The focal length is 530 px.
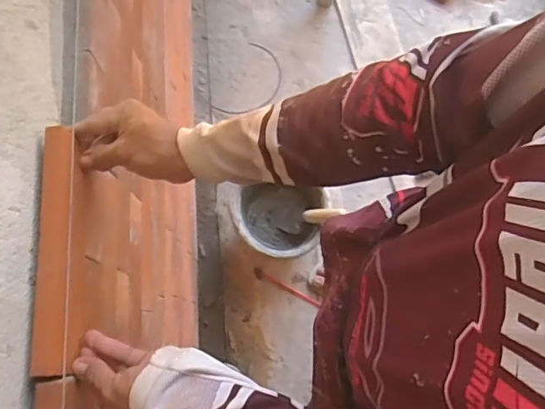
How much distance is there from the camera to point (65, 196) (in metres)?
0.534

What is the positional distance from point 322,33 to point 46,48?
114.8cm

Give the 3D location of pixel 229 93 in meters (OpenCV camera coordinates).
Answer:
(-0.126, -0.323, 1.532)

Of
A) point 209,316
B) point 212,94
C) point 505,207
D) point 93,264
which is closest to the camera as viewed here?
point 505,207

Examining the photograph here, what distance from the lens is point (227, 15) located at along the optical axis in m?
1.608

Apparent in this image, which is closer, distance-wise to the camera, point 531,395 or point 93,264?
point 531,395

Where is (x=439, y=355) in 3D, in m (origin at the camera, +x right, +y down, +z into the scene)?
(0.096, 0.087, 0.306)

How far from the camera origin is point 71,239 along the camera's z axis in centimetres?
53.9

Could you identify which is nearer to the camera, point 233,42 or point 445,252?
point 445,252

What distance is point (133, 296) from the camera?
75.1cm

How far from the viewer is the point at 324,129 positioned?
450mm

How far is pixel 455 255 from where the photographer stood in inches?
12.19

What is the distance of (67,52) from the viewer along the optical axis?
592mm

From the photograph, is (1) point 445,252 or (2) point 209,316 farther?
(2) point 209,316

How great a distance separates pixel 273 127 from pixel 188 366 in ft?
0.732

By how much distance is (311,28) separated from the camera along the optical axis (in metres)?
1.571

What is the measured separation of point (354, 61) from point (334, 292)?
1158 mm

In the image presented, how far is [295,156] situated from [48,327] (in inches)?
10.96

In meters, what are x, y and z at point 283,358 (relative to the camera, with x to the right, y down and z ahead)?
(0.028, 0.394, 1.358)

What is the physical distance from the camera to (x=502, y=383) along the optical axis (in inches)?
9.64

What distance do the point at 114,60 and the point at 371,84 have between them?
40.5cm

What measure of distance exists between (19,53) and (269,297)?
3.351 ft

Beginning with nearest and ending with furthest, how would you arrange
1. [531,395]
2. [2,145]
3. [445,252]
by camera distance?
[531,395]
[445,252]
[2,145]
